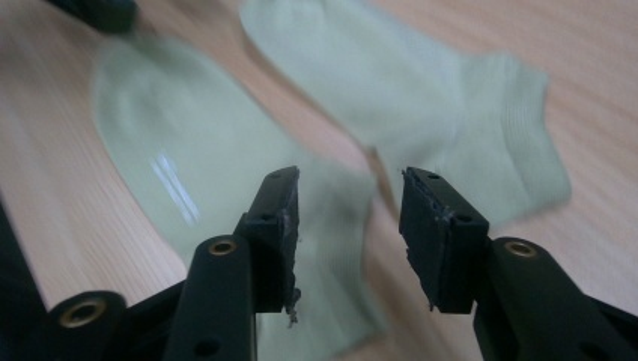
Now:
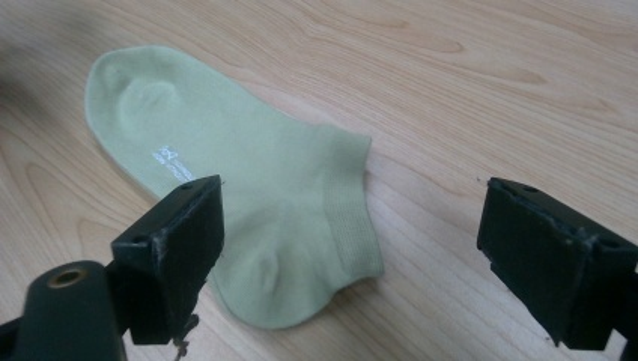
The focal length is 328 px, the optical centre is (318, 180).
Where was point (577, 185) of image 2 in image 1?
out of view
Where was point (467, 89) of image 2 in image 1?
out of view
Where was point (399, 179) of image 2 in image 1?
[582, 109]
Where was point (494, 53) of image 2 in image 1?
out of view
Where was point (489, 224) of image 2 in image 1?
on the gripper
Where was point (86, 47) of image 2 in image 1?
out of view
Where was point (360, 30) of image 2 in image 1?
out of view
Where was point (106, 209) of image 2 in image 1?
[266, 108]
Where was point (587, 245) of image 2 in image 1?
on the gripper
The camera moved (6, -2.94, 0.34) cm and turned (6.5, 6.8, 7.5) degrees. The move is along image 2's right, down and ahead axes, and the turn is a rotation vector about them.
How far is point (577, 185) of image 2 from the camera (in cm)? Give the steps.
Match in image 1: out of view, so can't triangulate
Depth by eye ≈ 15.7 cm
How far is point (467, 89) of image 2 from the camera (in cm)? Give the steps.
Match in image 1: out of view, so can't triangulate
Depth by eye ≈ 19.2 cm
